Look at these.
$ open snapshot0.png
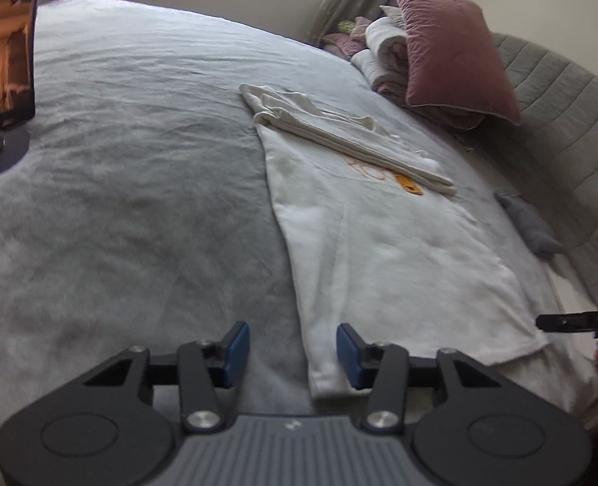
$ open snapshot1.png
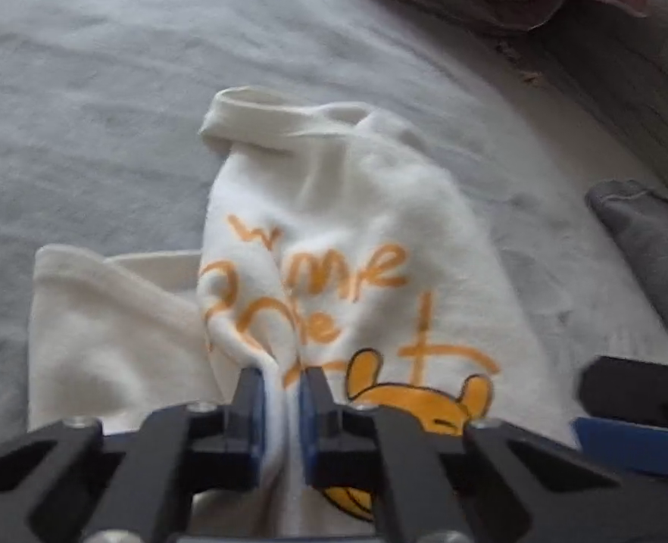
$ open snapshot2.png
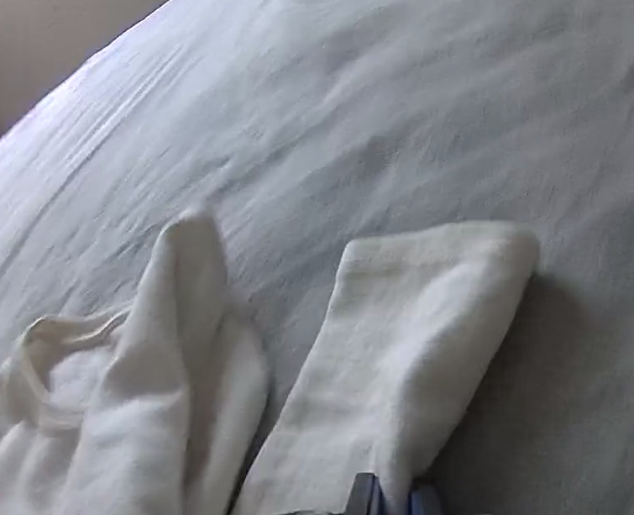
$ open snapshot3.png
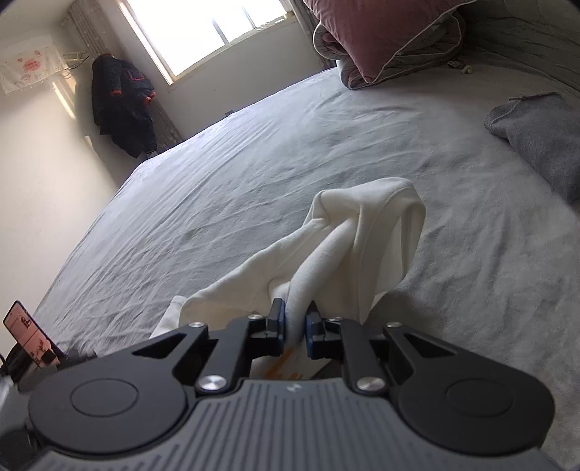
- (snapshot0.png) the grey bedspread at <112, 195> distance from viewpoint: 18.0 centimeters
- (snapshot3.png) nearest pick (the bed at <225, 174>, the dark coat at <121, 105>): The bed
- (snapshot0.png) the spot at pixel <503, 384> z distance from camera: 6.4 centimeters
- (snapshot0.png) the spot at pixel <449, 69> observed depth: 77.0 centimeters
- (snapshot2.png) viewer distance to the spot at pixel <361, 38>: 41.5 centimeters
